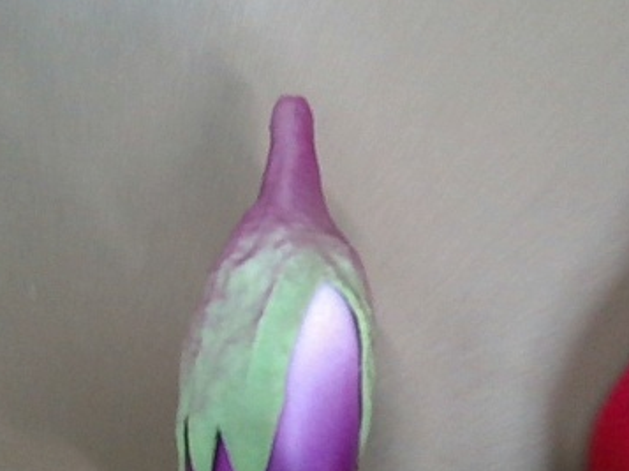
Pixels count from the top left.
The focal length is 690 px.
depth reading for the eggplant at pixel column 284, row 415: 11.1 cm.
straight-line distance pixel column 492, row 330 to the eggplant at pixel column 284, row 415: 7.9 cm.
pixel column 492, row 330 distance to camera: 17.2 cm.
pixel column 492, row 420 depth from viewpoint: 17.2 cm.
